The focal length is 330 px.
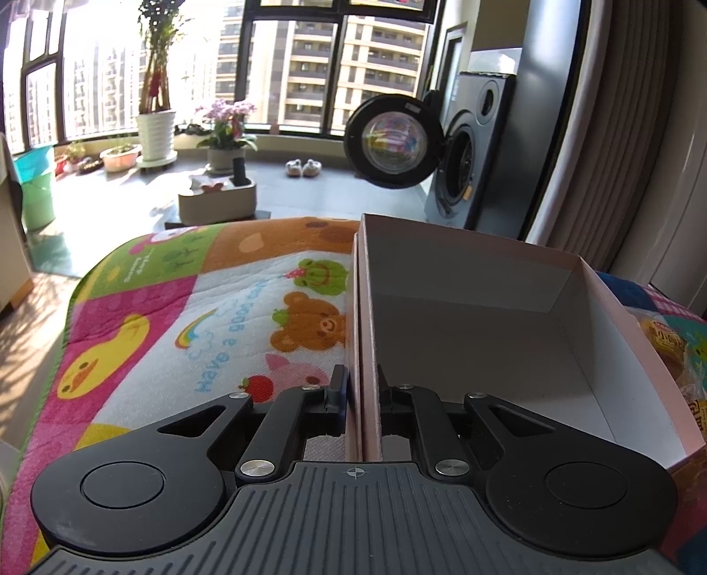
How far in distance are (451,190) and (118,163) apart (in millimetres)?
2320

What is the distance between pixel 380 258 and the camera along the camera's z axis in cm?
22.3

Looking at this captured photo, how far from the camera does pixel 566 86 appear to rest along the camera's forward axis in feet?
1.946

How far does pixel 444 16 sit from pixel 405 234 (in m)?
2.350

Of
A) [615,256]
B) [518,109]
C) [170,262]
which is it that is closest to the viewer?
[170,262]

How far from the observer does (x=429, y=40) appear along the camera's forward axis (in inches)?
71.16

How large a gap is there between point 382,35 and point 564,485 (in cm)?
256.8

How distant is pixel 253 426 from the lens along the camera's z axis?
86mm

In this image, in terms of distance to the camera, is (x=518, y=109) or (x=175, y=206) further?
(x=175, y=206)

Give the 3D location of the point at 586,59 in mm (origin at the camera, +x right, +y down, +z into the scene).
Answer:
(538, -543, 482)

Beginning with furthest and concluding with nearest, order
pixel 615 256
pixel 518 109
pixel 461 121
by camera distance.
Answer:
pixel 461 121
pixel 518 109
pixel 615 256

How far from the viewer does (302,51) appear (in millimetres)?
1897

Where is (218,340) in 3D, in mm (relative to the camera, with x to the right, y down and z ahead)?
(-91, 32, 205)

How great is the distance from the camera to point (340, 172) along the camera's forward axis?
216.9 cm

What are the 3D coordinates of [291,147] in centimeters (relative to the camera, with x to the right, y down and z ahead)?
(-47.4, -106.3, 226.0)

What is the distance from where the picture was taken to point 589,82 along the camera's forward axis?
0.498 meters

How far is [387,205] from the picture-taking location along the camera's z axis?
182.8 cm

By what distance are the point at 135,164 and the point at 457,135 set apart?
2.242 meters

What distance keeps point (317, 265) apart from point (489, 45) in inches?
64.87

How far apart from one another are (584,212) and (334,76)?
2.014 metres

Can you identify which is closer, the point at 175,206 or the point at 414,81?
the point at 175,206

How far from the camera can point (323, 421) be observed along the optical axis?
9.0cm
